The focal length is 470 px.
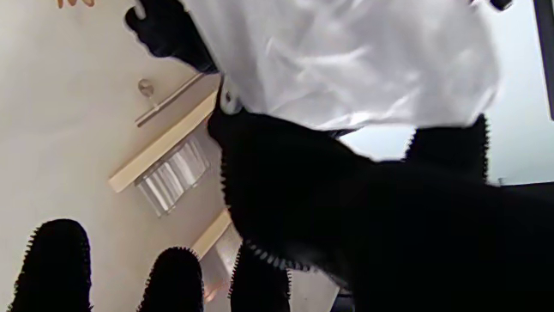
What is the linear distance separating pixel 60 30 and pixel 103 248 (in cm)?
33.9

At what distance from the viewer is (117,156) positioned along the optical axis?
2.462 ft

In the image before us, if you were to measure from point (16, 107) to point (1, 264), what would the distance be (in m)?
0.22

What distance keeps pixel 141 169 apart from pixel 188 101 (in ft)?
0.56

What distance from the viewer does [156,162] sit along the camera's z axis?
0.81 metres

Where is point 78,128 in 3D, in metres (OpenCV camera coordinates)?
(-0.305, -0.042, 0.702)

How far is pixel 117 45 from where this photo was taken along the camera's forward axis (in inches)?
30.35

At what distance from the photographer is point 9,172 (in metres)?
0.62

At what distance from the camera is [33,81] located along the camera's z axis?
657 mm

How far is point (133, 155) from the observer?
772 millimetres

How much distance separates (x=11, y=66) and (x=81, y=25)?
0.14m

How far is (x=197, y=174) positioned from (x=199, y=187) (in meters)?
0.03

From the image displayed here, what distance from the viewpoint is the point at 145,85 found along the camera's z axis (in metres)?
0.81

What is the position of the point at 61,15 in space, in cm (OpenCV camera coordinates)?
(-32.8, -21.2, 70.1)

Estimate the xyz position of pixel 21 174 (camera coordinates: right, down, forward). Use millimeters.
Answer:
(-357, 25, 628)

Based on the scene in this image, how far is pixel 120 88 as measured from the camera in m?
0.77

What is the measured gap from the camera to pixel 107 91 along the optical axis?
2.459ft
